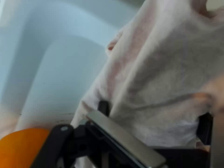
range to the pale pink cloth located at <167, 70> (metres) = 0.127
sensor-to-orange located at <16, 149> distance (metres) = 0.144
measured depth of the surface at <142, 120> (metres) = 0.138
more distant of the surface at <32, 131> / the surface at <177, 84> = surface at <32, 131>
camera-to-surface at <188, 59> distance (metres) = 0.125
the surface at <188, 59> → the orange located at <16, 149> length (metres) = 0.155
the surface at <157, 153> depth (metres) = 0.077
